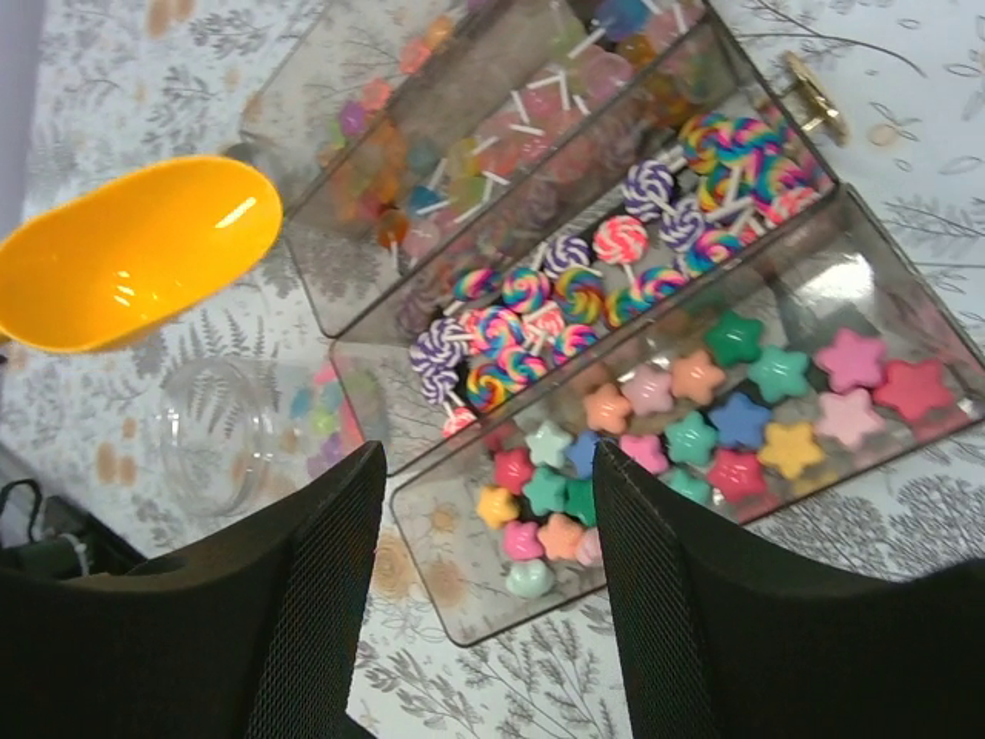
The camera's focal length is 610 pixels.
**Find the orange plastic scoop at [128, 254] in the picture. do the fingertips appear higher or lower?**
In the picture, the fingertips appear lower than the orange plastic scoop at [128, 254].

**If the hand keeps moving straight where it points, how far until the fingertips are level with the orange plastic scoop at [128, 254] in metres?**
About 0.112 m, forward only.

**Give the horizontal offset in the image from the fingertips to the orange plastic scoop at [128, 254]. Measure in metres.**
I'd say 0.147 m to the left.

